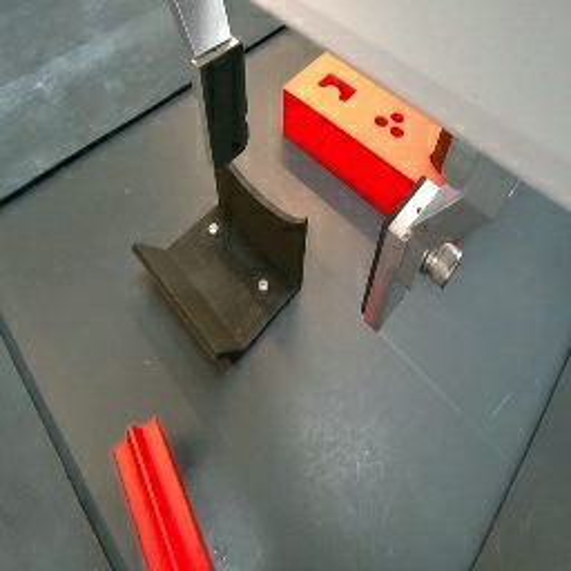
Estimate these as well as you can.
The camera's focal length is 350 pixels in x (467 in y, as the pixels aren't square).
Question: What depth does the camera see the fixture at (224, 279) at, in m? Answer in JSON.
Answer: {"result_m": 0.338}

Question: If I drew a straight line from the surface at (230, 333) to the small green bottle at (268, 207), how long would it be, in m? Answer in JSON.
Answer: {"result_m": null}

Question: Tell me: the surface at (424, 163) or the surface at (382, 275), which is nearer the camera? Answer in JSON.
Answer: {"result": "surface at (382, 275)"}

